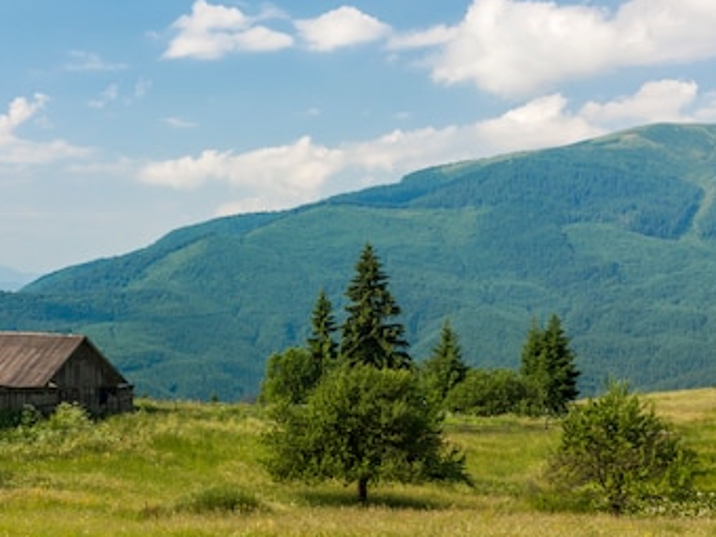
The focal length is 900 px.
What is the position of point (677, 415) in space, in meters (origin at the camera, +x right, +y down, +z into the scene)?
(23.95, 11.23, 72.25)

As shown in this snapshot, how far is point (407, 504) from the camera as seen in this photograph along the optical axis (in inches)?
1586

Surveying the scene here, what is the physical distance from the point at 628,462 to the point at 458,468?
23.7 ft

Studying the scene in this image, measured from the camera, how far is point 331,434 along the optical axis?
3801cm

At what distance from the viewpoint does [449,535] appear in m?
27.9

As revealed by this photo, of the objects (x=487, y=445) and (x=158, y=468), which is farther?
(x=487, y=445)

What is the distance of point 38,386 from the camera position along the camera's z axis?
214 ft

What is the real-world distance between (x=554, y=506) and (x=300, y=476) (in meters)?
10.7

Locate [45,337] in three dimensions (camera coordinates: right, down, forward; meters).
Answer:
(-25.56, 5.73, 71.20)

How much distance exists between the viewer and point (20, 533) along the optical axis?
27.6 meters

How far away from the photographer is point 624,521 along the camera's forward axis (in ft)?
110

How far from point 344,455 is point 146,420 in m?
31.4

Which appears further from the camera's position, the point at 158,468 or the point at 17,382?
the point at 17,382

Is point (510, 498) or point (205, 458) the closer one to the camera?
point (510, 498)

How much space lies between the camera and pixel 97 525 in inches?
1178

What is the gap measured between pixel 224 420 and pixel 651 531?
42.2 metres

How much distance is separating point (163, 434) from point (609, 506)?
27.9 metres

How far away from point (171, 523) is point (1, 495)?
10140mm

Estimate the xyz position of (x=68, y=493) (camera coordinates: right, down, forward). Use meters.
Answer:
(-12.73, 9.96, 38.44)

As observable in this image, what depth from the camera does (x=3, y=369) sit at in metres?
67.9

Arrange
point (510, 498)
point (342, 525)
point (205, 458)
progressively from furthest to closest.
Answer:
point (205, 458) > point (510, 498) > point (342, 525)

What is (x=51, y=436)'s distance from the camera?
52146 mm

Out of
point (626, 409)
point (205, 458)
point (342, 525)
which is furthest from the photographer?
point (205, 458)
